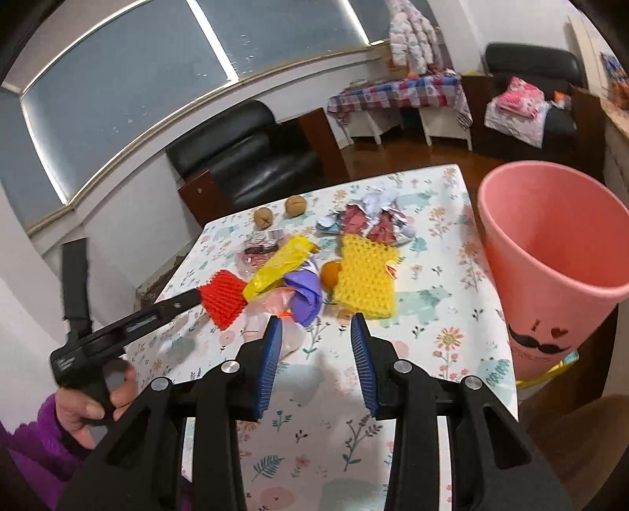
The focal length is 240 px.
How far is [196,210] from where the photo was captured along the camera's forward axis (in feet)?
3.410

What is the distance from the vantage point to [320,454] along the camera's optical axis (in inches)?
5.10

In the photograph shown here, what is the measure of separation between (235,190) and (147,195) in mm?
840

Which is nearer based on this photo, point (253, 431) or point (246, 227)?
point (253, 431)

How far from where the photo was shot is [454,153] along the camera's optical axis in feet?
4.428

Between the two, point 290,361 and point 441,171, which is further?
point 441,171

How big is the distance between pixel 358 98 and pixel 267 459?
2.199m

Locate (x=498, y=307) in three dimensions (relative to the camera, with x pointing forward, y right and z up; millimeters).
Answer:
(149, 143, -38)

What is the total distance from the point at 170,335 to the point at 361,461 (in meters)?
0.301

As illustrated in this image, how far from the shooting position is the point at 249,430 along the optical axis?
160mm

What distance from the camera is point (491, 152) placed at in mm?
1115

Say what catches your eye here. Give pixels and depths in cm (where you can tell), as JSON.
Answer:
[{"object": "purple bag", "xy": [305, 291], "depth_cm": 22.7}, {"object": "clear pinkish bag", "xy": [259, 309]}, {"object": "yellow foam net", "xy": [366, 275]}, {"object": "pink bucket", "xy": [550, 252]}]

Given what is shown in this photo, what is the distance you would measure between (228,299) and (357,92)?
2035mm

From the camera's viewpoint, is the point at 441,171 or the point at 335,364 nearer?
the point at 335,364

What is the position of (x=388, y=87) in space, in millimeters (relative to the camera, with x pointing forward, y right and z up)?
(1407, 535, 1271)

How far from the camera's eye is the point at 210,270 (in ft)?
1.262

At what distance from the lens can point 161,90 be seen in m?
1.152

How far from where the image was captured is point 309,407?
0.536 feet
